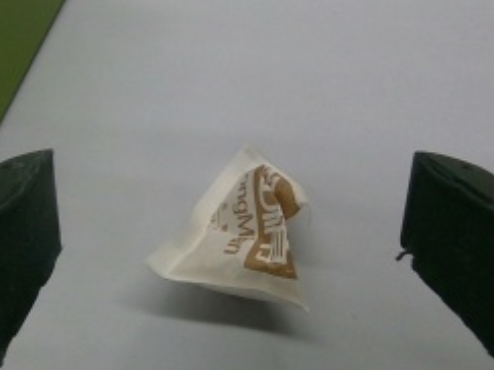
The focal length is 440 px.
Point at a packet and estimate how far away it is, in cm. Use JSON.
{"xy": [228, 255], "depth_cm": 13.2}
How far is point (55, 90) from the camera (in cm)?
20.7
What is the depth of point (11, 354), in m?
0.136
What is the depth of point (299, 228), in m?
0.152
